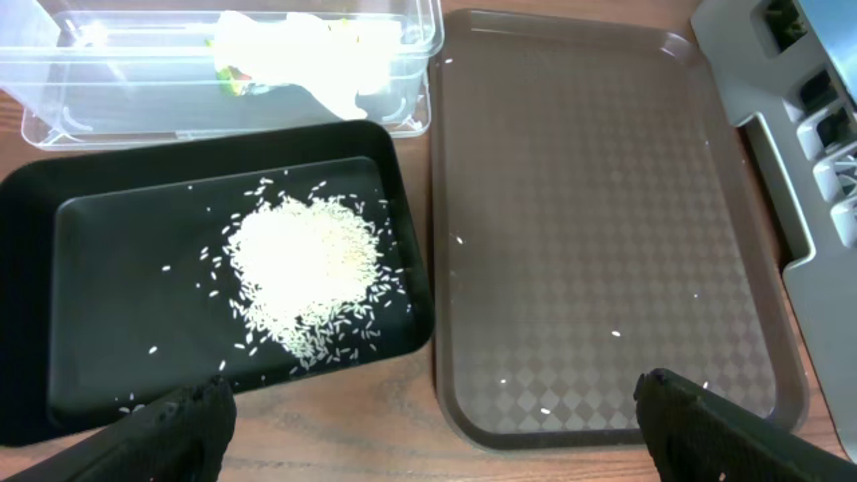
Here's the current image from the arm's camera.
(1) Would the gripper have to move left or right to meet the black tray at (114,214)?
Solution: left
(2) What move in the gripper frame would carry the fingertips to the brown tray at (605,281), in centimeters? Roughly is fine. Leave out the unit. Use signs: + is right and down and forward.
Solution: (15, 12, 24)
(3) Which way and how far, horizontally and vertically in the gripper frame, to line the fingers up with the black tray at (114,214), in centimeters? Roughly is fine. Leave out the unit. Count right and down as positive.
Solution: (-24, 6)
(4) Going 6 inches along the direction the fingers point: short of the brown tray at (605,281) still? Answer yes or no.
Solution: Yes
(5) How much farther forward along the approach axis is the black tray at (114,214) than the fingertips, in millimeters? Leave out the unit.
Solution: 236
